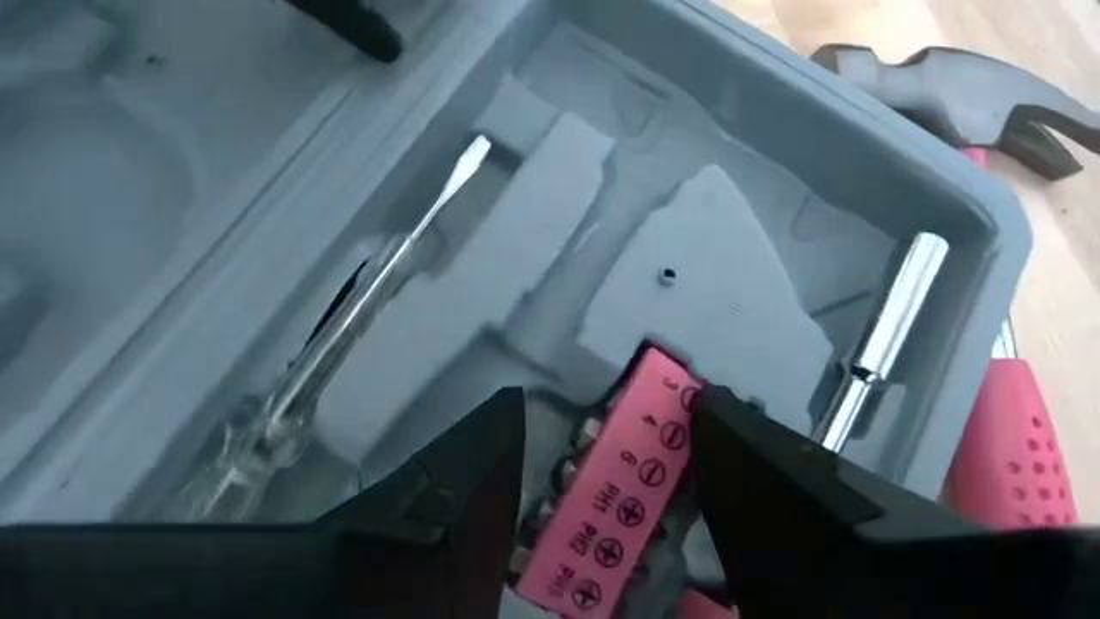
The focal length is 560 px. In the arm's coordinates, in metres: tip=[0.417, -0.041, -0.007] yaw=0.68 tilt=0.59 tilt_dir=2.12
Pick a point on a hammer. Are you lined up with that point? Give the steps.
Hammer: pixel (971, 86)
Spot straight below the gripper: (605, 407)
Gap right in the picture ~ 0.094 m
Gap up in the picture ~ 0.078 m
Picture right, in the arm's axes = (cos(yaw), sin(yaw)) = (cos(0.68), sin(0.68)) = (0.778, 0.629)
Picture up, in the arm's axes = (-sin(yaw), cos(yaw)) = (-0.629, 0.778)
Move = gap right * picture right + gap up * picture up = 0.094 * (0.778, 0.629) + 0.078 * (-0.629, 0.778) = (0.024, 0.120) m
Goal = tip + move = (0.417, -0.041) + (0.024, 0.120) = (0.441, 0.079) m
Length of the move = sqrt(0.024**2 + 0.120**2) = 0.122 m
Lined up (within 0.02 m)? 0.122 >= 0.02, so no
